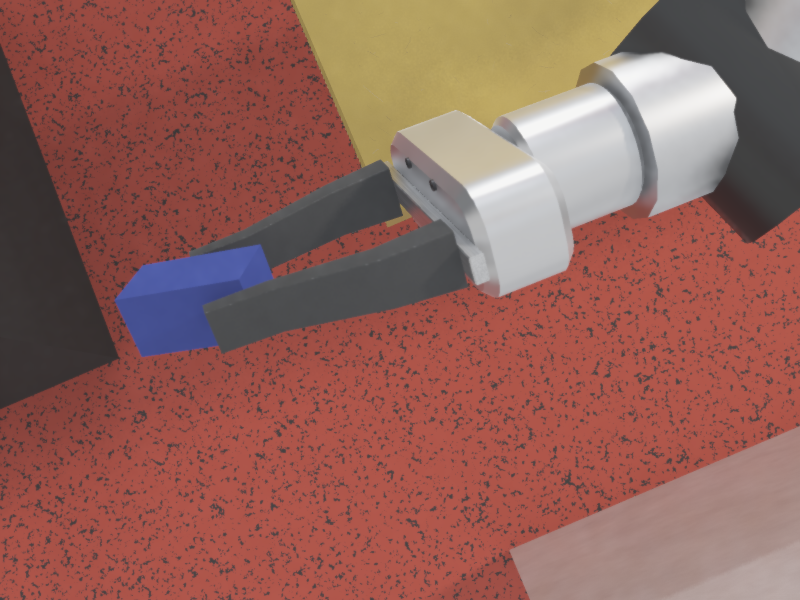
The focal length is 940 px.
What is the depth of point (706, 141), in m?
0.388
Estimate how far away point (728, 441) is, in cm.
128.1
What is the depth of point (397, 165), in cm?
44.1
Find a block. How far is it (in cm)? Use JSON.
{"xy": [181, 296], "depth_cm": 37.3}
